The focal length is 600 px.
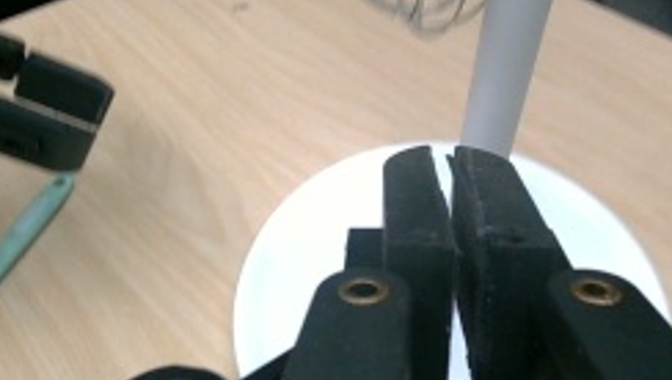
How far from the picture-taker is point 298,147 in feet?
1.244

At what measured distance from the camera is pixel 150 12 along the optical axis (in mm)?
490

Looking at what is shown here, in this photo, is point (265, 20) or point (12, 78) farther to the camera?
point (265, 20)

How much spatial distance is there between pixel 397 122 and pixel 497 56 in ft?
0.695

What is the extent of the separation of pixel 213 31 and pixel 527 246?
434 millimetres

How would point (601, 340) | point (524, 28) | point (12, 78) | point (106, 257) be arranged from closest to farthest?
point (601, 340) → point (524, 28) → point (12, 78) → point (106, 257)

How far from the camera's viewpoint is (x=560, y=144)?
370mm

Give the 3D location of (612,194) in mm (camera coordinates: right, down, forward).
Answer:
(164, 3, 342)

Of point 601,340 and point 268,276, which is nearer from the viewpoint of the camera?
point 601,340

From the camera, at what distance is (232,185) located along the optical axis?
0.361 metres

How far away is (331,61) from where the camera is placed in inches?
17.20

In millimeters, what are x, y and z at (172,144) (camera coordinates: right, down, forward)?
(-102, -29, 386)

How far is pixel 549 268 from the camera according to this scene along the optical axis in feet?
0.232

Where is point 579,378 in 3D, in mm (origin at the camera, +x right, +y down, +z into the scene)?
(24, 19, 59)

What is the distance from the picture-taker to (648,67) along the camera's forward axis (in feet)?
1.372

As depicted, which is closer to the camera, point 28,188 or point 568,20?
point 28,188

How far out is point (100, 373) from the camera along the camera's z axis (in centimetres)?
28.9

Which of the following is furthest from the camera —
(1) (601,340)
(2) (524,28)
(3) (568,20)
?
(3) (568,20)

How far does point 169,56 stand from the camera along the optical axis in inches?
17.69

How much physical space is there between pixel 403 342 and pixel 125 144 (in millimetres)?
358

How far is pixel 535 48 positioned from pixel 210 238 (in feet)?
0.708

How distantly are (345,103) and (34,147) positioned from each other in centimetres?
20.5

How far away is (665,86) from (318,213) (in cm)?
26.9
